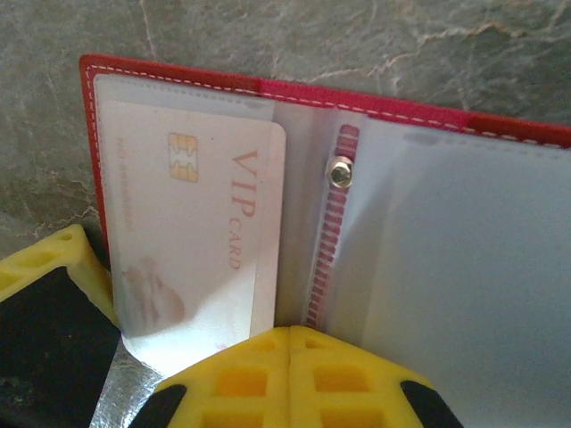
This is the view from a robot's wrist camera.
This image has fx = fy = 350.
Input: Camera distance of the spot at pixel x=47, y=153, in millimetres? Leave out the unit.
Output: 131
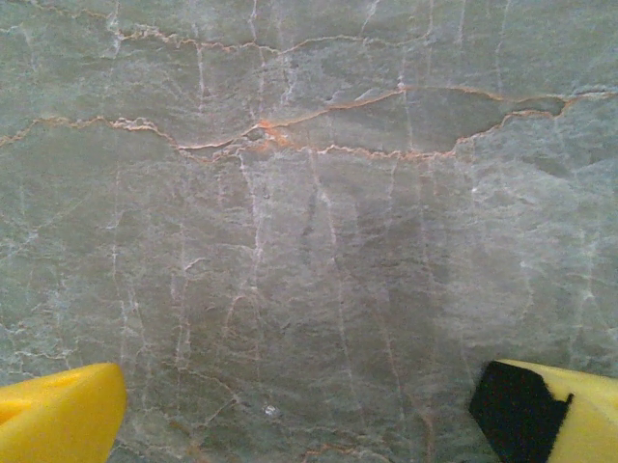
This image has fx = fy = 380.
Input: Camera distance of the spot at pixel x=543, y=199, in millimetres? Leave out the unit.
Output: 87
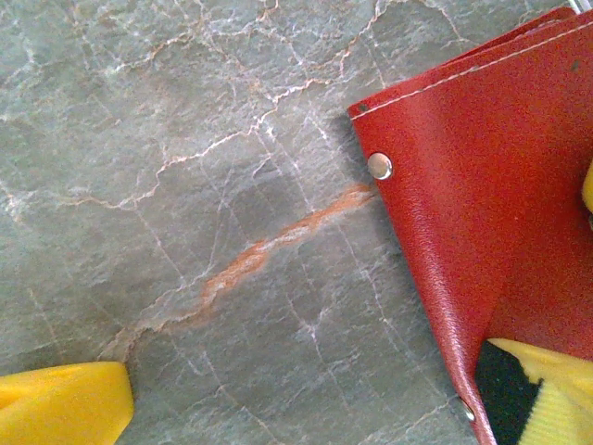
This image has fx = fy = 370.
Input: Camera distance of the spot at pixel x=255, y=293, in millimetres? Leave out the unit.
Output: 96
